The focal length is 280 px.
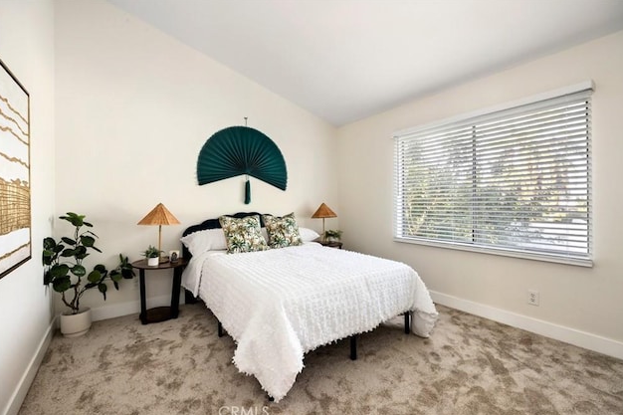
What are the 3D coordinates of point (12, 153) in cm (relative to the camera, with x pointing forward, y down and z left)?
(149, -29, 160)

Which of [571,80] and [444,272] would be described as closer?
[571,80]

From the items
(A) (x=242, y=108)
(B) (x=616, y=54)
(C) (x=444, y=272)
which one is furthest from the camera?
(A) (x=242, y=108)

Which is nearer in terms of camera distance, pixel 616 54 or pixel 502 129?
pixel 616 54

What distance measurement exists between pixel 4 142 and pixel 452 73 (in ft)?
11.0

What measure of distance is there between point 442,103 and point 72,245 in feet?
12.9

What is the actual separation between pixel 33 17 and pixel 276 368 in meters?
2.88

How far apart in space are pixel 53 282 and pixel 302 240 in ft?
7.69

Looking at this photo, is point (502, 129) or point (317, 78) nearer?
point (502, 129)

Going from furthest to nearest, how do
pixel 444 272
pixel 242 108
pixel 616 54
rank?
1. pixel 242 108
2. pixel 444 272
3. pixel 616 54

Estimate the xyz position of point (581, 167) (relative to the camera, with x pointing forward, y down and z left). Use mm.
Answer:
(2185, -316, -2151)

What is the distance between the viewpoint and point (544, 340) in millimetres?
2259

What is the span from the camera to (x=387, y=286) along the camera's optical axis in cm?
211

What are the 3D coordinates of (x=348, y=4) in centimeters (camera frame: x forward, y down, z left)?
(222, -163, -30)

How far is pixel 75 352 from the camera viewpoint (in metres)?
2.12

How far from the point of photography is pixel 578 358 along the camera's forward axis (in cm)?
199

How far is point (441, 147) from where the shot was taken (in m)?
3.12

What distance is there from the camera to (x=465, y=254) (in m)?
2.90

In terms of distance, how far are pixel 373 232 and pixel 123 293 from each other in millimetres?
3054

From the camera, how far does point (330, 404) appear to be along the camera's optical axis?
1.55 m

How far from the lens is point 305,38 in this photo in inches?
106

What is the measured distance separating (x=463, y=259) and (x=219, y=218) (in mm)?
2722

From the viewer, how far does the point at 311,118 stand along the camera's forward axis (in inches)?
169
